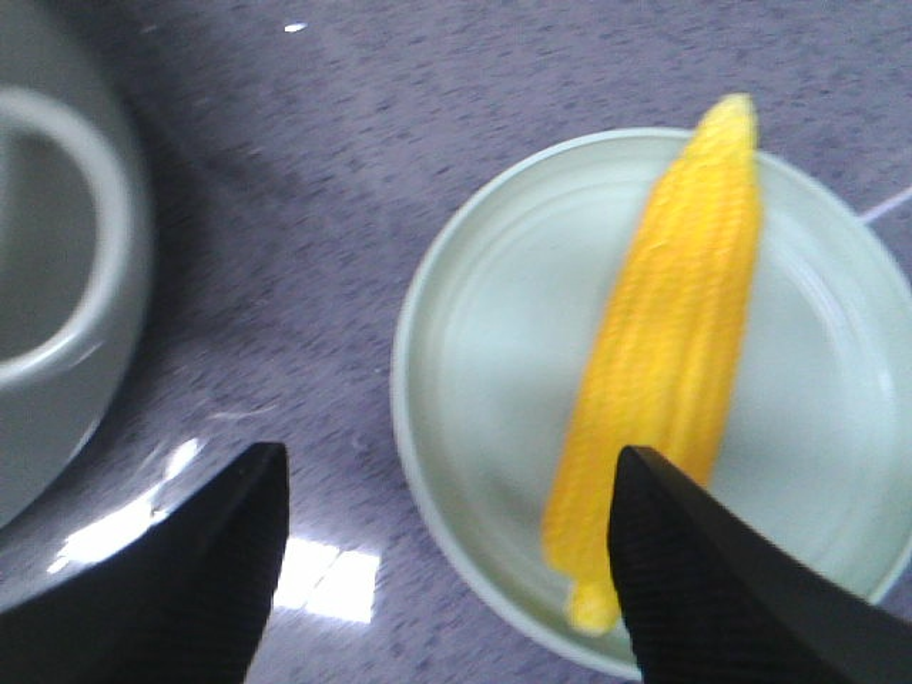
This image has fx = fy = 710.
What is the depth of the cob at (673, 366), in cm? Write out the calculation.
Physical span ≈ 4.8 cm
Opposite edges: (593, 343), (734, 384)
Apparent span = √((734 - 593)² + (384 - 343)²) = 147 px
Depth = focal length · physical span / apparent span = 710 · 4.8 / 147 = 23.2 cm
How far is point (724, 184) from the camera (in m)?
0.241
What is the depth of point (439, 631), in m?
0.264
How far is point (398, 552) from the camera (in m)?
0.268
